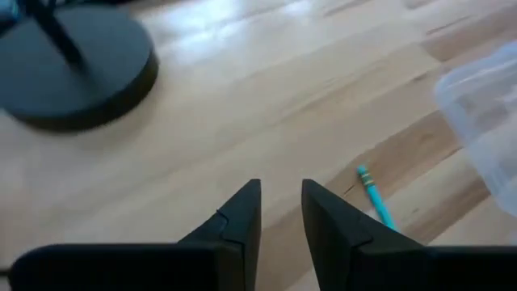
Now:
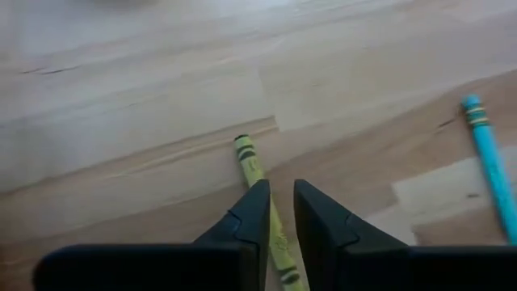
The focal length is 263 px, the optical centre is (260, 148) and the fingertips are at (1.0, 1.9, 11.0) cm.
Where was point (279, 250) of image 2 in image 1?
out of view
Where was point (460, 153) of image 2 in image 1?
[362, 208]
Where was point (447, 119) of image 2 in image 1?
[351, 185]
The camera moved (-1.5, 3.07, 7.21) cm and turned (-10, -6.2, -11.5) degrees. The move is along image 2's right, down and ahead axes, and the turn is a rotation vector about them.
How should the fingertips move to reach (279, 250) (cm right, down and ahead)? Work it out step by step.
Match in image 1: out of view, so can't triangulate
Depth by eye ~ 13.1 cm
Right of the camera = (x - centre x) * depth / focal length = (279 - 260) * 13.1 / 263 = 0.9 cm
Down from the camera = (y - centre y) * depth / focal length = (250 - 148) * 13.1 / 263 = 5.1 cm
Offset = (right, down, depth) - fingertips = (0.9, 5.1, 13.1) - (1.0, 1.9, 11.0) = (-0.1, 3.2, 2.1) cm
If I closed now, would that point be between the fingertips? no
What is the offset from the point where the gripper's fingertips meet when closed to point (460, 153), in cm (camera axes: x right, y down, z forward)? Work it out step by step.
Match in image 1: (362, 208)
Lens distortion: small
Without the rotation = (362, 208) rotated by (10, 6.2, 11.5) degrees = (382, 185)
Parallax in x = 382 - 460 = -78 px
Pixels from centre = 382 - 260 = 122 px
Depth = (focal length * move right - pixels from centre * move ahead) / parallax = (263 * (-1.5) - 122 * 7.21) / (-78) = (-394.5 - 879.62) / (-78) = -1274.12 / (-78) = 16.3 cm
Right of the camera ~ 12.6 cm
Down from the camera ~ 0.4 cm
Offset = (right, down, depth) - fingertips = (12.6, 0.4, 16.3) - (1.0, 1.9, 11.0) = (11.6, -1.5, 5.3) cm
If I closed now, would that point be between the fingertips? no
